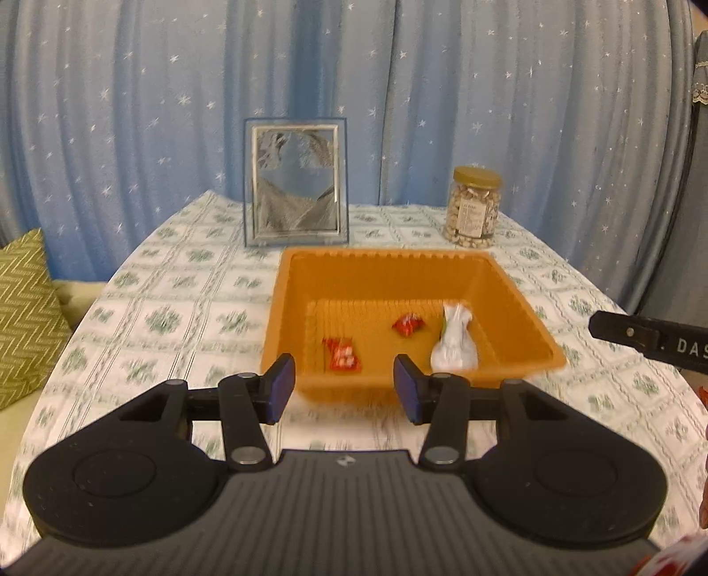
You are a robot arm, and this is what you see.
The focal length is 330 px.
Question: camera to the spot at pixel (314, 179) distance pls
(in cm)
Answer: 53.0 cm

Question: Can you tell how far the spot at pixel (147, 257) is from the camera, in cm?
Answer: 49.7 cm

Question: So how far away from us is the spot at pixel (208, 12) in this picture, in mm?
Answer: 525 mm

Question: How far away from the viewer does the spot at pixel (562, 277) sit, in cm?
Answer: 49.9 cm

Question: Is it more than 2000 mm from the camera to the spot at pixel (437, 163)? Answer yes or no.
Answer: No

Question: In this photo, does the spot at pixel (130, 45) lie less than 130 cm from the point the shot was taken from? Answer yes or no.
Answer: Yes

